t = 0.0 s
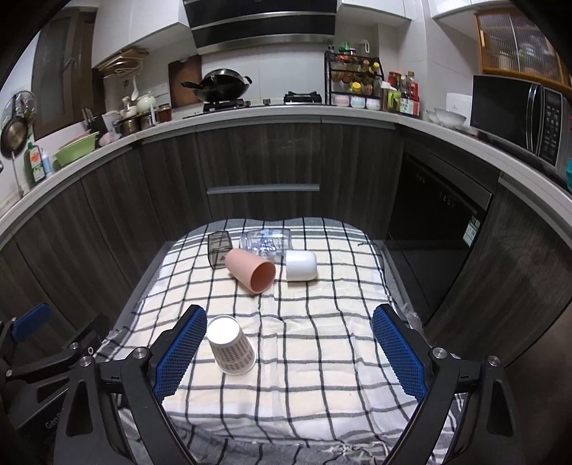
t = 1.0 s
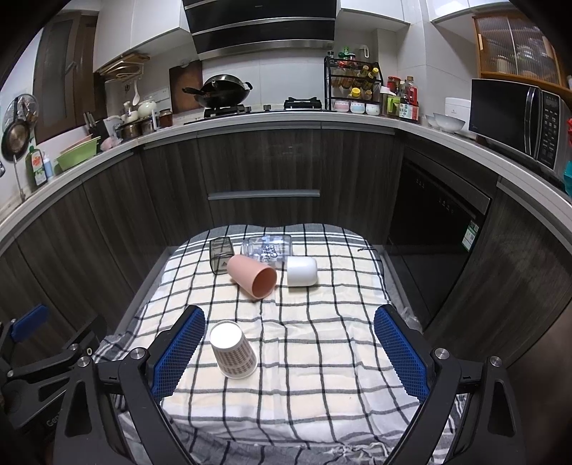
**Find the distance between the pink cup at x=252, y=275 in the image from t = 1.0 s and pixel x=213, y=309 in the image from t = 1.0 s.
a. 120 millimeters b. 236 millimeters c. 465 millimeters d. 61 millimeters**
a. 120 millimeters

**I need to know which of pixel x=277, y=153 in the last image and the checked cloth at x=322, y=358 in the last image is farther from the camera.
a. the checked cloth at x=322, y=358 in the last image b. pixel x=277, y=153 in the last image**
b. pixel x=277, y=153 in the last image

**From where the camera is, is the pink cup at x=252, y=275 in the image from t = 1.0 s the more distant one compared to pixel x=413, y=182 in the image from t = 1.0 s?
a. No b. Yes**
a. No

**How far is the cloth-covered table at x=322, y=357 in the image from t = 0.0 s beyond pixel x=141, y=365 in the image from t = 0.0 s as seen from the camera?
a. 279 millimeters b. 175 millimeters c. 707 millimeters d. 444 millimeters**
a. 279 millimeters

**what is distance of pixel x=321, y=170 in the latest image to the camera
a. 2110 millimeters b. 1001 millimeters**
b. 1001 millimeters

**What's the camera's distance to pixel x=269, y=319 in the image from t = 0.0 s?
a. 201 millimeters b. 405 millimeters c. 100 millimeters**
b. 405 millimeters

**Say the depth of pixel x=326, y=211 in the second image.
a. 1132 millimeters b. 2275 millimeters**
a. 1132 millimeters

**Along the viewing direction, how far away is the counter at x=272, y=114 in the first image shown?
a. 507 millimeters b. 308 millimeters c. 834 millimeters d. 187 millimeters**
c. 834 millimeters

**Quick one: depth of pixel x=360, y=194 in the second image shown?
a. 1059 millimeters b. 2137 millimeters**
a. 1059 millimeters

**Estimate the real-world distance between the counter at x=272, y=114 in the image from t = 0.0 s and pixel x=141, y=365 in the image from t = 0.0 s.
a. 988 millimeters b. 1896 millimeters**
a. 988 millimeters

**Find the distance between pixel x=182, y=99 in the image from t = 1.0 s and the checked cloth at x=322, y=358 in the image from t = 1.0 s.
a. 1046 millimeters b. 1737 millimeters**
b. 1737 millimeters

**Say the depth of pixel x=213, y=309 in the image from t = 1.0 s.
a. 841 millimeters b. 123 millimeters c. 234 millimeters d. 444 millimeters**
d. 444 millimeters

